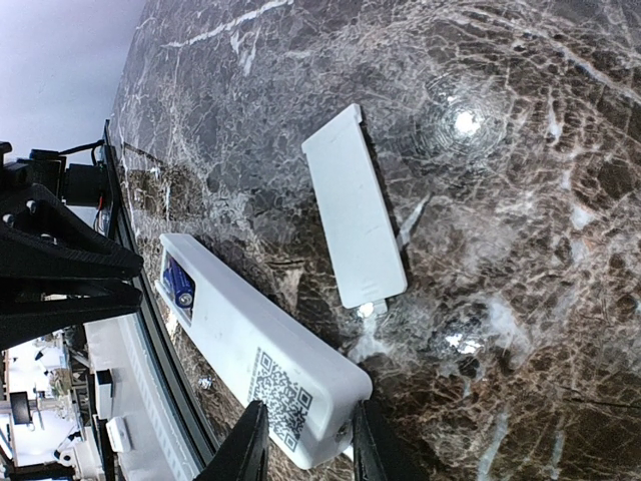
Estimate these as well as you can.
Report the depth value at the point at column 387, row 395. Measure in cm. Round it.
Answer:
10 cm
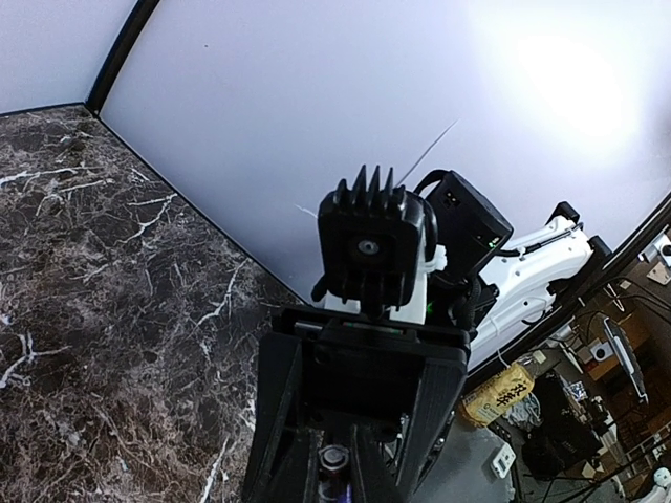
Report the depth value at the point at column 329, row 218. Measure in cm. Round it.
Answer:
13 cm
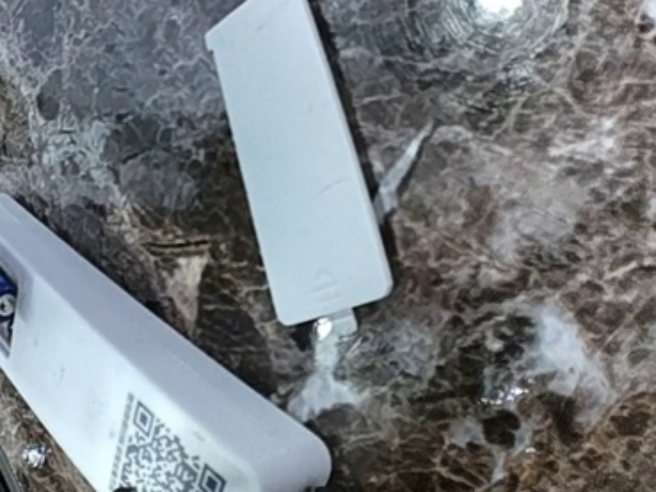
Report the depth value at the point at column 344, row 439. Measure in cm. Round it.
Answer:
10 cm
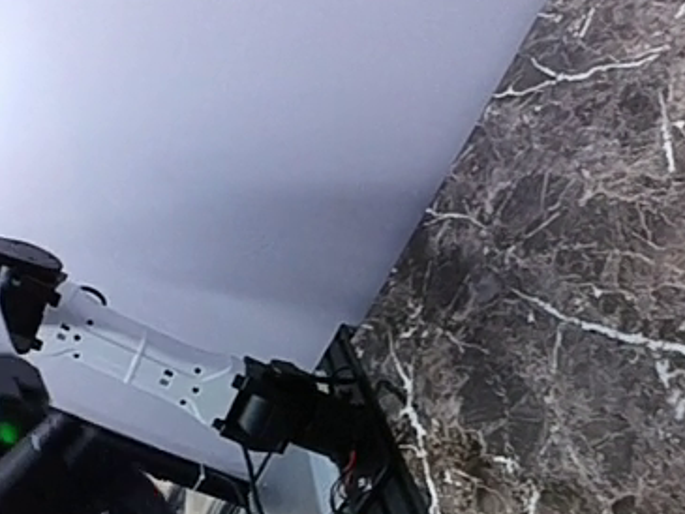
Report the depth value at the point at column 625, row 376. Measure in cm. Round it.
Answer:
37 cm
